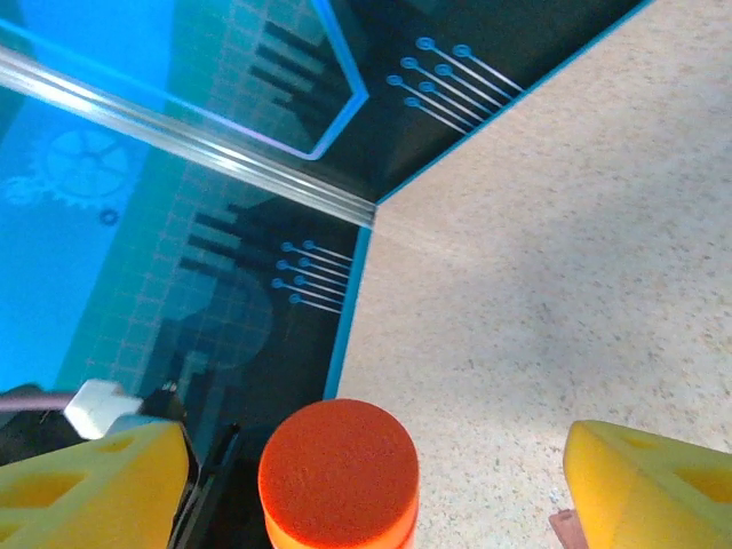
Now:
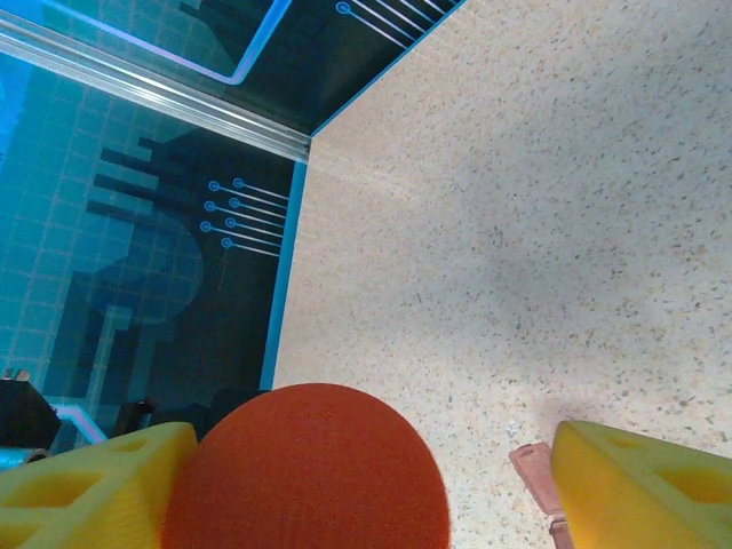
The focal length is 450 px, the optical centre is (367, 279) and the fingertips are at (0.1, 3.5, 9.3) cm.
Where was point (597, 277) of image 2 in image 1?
[636, 358]
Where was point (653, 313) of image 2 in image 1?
[687, 397]
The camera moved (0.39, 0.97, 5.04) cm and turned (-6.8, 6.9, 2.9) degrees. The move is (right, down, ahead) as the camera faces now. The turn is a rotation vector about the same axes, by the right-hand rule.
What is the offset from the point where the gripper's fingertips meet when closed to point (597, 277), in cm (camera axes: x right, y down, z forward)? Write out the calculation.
In image 1: (636, 358)
Lens distortion: small
Corrected for the turn = (636, 358) rotated by (6.8, -6.9, -2.9) degrees = (567, 289)
Parallax in x = 567 - 597 = -30 px
Pixels from centre = 567 - 367 = 200 px
Depth = (focal length × move right - pixels from centre × move ahead) / parallax = (450 × 0.39 - 200 × 5.04) / (-30) = (175.5 - 1008) / (-30) = -832.5 / (-30) = 27.8 cm
Right of the camera ≈ 14.4 cm
Down from the camera ≈ -0.1 cm
Offset = (right, down, depth) - fingertips = (14.4, -0.1, 27.8) - (0.1, 3.5, 9.3) = (14.3, -3.6, 18.5) cm
If I closed now, would that point be between the fingertips? no
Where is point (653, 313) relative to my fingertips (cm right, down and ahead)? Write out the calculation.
In image 1: (687, 397)
Lens distortion: small
Corrected for the turn = (687, 397) rotated by (6.8, -6.9, -2.9) degrees = (610, 322)
Parallax in x = 610 - 653 = -43 px
Pixels from centre = 610 - 367 = 243 px
Depth = (focal length × move right - pixels from centre × move ahead) / parallax = (450 × 0.39 - 243 × 5.04) / (-43) = (175.5 - 1224.72) / (-43) = -1049.22 / (-43) = 24.4 cm
Right of the camera ≈ 15.7 cm
Down from the camera ≈ 1.9 cm
Offset = (right, down, depth) - fingertips = (15.7, 1.9, 24.4) - (0.1, 3.5, 9.3) = (15.6, -1.6, 15.1) cm
If I closed now, would that point be between the fingertips? no
